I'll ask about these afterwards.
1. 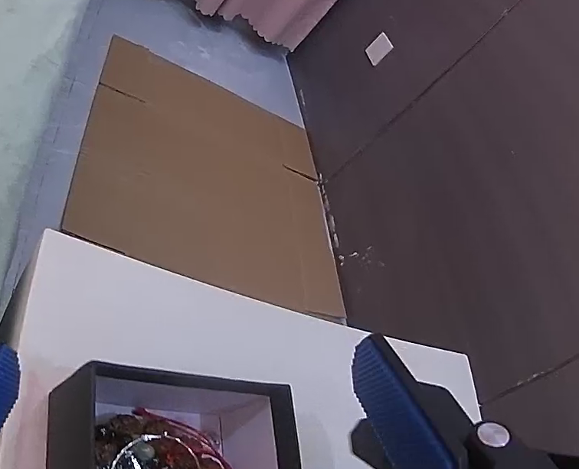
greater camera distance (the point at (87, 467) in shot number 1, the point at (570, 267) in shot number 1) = The point at (570, 267) in shot number 1.
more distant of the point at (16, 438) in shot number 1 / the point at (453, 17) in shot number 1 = The point at (453, 17) in shot number 1.
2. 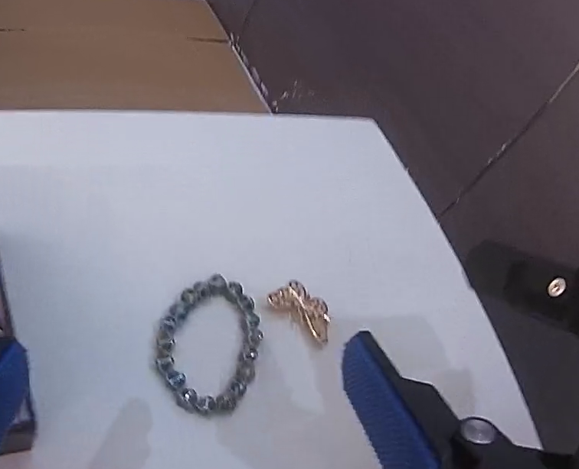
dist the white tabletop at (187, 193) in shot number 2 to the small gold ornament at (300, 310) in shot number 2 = 96 mm.
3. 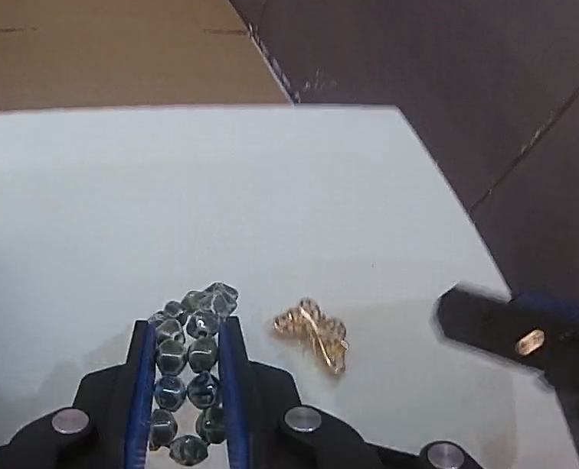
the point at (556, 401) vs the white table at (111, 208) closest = The white table at (111, 208).
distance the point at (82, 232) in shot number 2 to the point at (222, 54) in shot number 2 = 1070 mm.
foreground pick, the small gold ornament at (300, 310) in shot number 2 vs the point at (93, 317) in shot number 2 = The point at (93, 317) in shot number 2.
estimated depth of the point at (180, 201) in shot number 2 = 268 mm.
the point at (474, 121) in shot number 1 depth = 998 mm.
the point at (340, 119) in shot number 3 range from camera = 332 mm.
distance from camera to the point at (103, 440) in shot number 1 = 182 mm.
